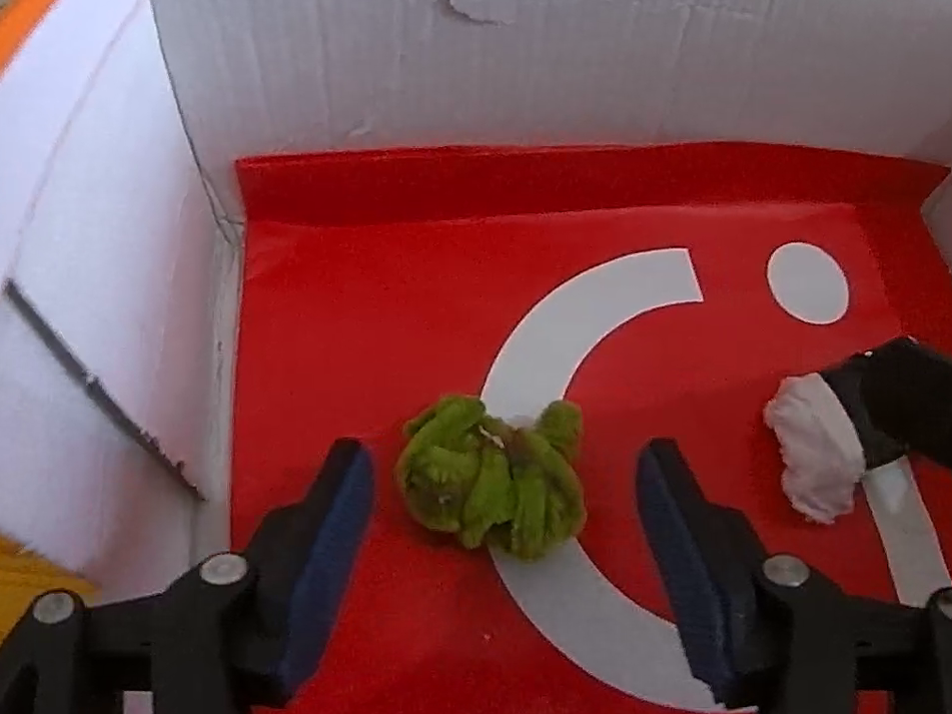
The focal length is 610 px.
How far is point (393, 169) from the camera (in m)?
0.165
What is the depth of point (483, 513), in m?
0.117
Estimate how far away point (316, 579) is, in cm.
8.1
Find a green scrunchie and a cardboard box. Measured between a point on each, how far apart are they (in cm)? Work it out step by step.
Green scrunchie: pixel (478, 476), depth ≈ 11.9 cm
Cardboard box: pixel (32, 299), depth ≈ 6.6 cm
Gap in the image plane ≈ 6.9 cm
Depth gap = 11.9 − 6.6 = 5.3 cm
Total distance = √(gap in the image plane² + depth gap²) = √(6.9² + 5.3²) = 8.7 cm
